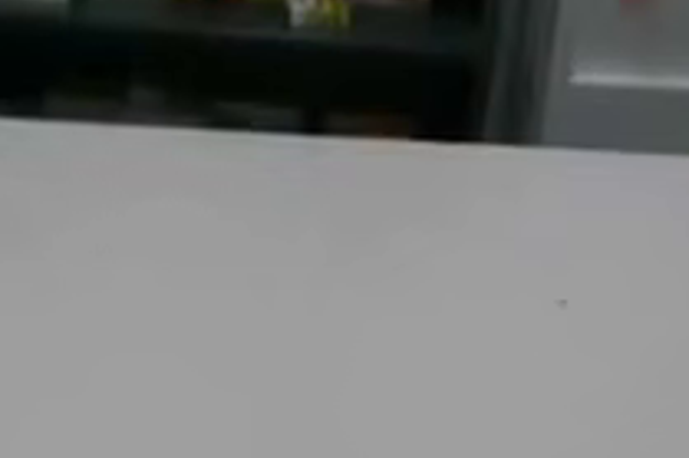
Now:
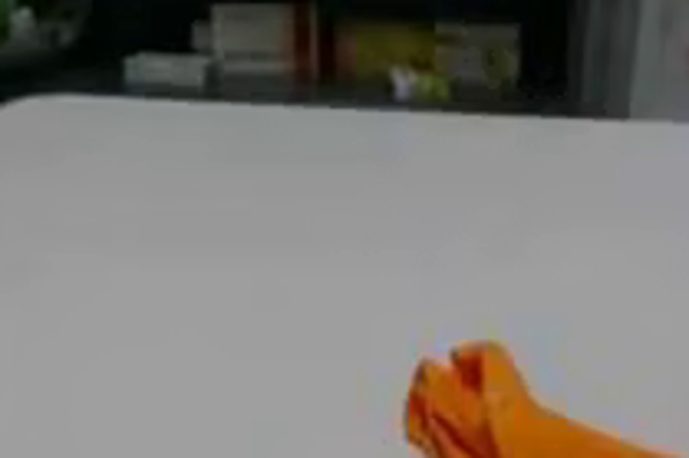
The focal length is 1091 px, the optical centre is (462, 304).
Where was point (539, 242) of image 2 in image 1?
[444, 389]
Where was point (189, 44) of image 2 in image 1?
out of view
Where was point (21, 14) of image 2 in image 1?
out of view
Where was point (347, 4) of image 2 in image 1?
out of view
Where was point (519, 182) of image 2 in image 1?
[418, 266]
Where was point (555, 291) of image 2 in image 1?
out of view
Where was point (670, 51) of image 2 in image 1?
out of view
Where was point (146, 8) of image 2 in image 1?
out of view
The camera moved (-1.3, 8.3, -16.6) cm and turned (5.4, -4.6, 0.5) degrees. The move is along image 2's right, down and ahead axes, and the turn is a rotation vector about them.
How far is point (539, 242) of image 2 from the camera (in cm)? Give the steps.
Match in image 1: (444, 389)
Lens distortion: small
With the camera's turn undone = (444, 389) rotated by (-5.4, 4.6, -0.5) degrees = (533, 494)
Disparity in y = 494 - 242 = 252 px
Pixels from centre = 494 - 304 = 190 px
Depth = (focal length * move down - pixels from centre * move ahead) / disparity = (1091 * 8.3 - 190 * (-16.6)) / 252 = (9055.3 - (-3154)) / 252 = 12209.3 / 252 = 48.4 cm
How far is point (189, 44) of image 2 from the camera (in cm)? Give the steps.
Match in image 1: out of view, so can't triangulate
Estimated depth ≈ 190.8 cm
